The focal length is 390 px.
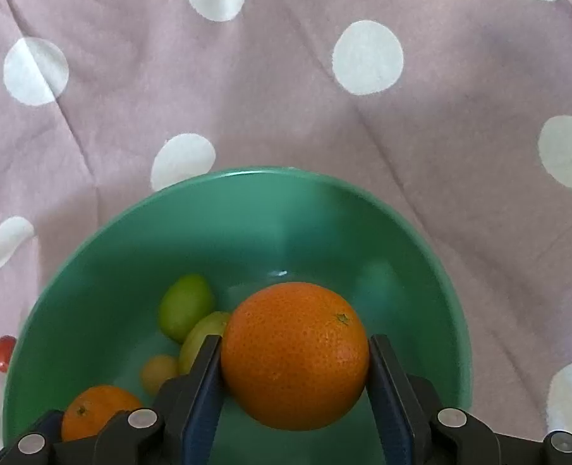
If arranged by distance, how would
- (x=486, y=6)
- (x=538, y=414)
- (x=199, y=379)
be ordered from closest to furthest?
(x=199, y=379), (x=538, y=414), (x=486, y=6)

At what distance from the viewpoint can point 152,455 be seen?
68 mm

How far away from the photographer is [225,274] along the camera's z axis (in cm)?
23.3

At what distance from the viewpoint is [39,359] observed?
0.17m

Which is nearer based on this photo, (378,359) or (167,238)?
(378,359)

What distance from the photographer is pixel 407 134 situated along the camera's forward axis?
293 mm

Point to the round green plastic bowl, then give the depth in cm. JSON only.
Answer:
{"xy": [453, 348], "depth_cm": 11.3}

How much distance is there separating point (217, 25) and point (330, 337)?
355mm

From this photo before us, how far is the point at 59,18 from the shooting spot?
275mm

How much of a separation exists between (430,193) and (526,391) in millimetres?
156

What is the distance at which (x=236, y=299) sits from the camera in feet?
0.75

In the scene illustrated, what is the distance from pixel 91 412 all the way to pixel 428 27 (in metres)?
0.35

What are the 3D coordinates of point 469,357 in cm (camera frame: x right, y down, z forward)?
(5.6, 3.8, 10.7)

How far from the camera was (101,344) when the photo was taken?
20.4 centimetres

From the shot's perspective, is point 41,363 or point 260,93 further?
point 260,93

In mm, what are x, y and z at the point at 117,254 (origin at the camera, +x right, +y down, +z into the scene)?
(-95, 12, 205)

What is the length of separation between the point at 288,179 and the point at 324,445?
0.13 m

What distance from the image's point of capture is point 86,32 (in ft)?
0.97
